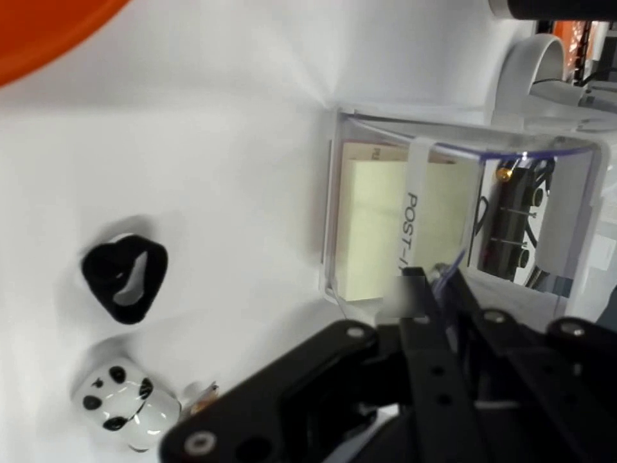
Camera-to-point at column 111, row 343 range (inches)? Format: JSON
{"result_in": 8.0}
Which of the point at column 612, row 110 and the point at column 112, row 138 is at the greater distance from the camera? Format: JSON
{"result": "point at column 612, row 110"}
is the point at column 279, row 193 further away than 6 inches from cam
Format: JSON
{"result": true}
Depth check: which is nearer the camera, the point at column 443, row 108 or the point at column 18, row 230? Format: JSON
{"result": "point at column 18, row 230"}
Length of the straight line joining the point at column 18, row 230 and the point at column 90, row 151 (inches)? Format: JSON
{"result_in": 1.4}
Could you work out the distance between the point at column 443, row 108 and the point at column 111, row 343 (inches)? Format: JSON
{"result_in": 10.4}
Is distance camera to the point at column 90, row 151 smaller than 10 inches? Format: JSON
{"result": true}
